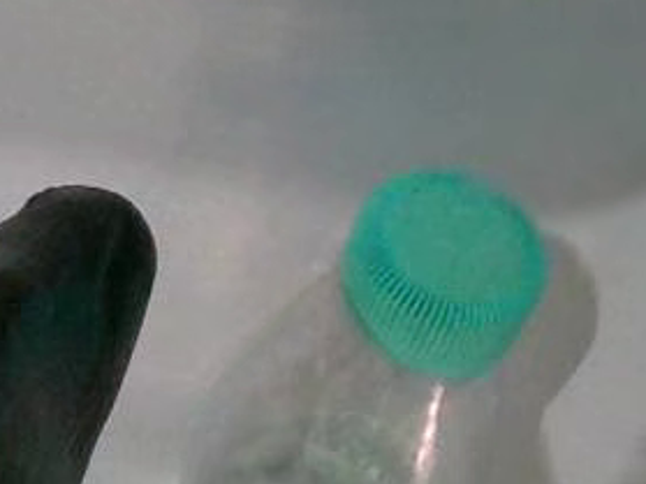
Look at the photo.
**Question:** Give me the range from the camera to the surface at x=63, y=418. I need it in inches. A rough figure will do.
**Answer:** 3 in

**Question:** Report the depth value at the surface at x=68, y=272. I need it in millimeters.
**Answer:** 84 mm

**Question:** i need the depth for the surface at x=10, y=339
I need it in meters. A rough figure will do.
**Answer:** 0.07 m

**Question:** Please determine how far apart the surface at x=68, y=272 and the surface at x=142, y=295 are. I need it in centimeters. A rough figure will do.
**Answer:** 2 cm

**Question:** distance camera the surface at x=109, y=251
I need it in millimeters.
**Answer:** 93 mm

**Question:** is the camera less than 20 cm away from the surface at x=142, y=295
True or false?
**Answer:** true

